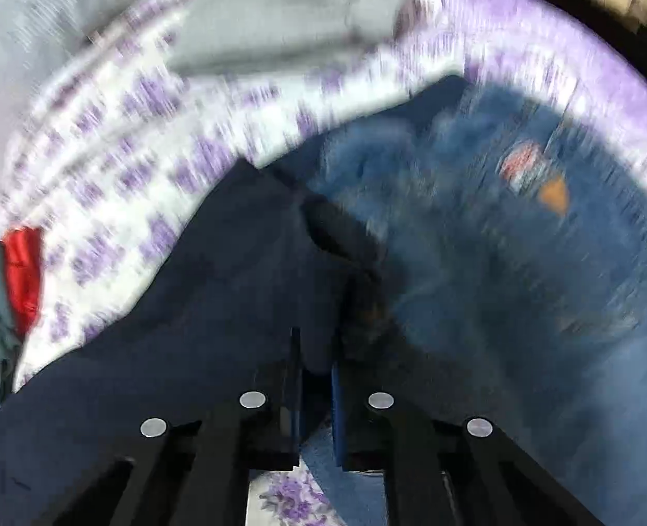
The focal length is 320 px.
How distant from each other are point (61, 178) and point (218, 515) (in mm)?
449

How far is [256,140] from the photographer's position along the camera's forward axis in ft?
0.839

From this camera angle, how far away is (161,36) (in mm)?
285

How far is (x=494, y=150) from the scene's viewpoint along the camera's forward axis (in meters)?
0.172

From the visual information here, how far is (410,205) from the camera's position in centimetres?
16.3

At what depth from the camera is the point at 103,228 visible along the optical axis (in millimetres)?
273

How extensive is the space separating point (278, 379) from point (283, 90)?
26.7 centimetres

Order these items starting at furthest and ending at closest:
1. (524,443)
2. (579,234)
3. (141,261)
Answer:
(141,261) > (579,234) > (524,443)

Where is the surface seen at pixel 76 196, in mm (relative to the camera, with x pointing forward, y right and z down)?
(300, -300, -80)

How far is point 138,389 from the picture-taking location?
6.75 inches

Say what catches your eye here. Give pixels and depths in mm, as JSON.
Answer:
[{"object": "grey garment", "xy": [283, 7], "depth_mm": 235}]

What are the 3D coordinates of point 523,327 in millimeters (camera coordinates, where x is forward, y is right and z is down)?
(139, 102, 33)

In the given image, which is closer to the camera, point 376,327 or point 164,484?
point 164,484

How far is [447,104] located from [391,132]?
57 mm

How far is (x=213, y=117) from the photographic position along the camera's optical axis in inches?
11.05

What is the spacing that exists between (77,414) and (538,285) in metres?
0.327

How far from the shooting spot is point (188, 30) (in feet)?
0.860

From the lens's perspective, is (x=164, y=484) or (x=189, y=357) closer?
(x=164, y=484)
